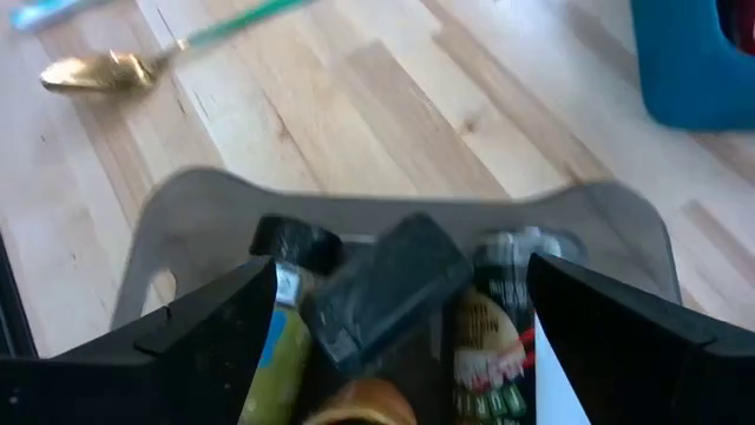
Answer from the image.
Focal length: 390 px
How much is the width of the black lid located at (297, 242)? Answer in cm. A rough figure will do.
2 centimetres

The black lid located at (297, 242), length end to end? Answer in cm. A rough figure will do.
4 centimetres

